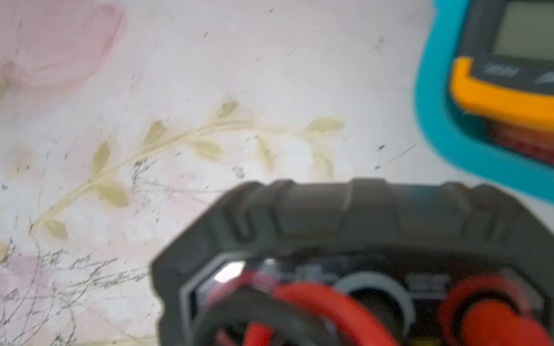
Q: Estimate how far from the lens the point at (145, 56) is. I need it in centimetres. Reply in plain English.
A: 34.5cm from the camera.
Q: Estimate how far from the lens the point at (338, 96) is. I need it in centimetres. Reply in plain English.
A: 29.4cm from the camera.
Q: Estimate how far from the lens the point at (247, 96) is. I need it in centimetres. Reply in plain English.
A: 31.5cm from the camera.
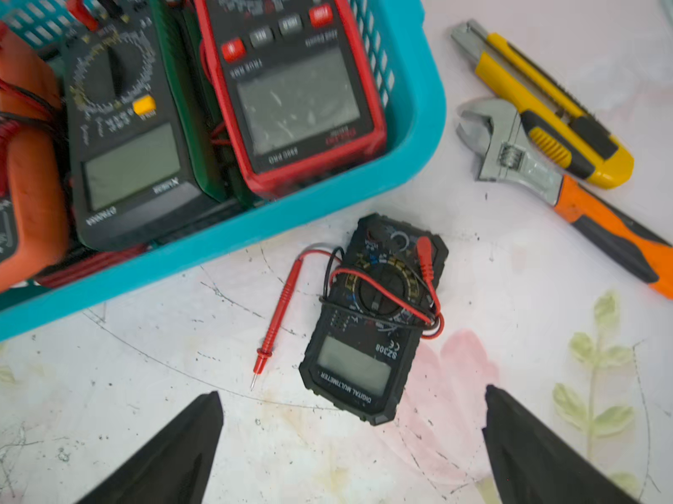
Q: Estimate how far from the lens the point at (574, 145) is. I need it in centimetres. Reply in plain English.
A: 18.9cm from the camera.
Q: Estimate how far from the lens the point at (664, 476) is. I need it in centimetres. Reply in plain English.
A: 18.4cm from the camera.
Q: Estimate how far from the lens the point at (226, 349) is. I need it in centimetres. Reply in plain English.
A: 24.0cm from the camera.
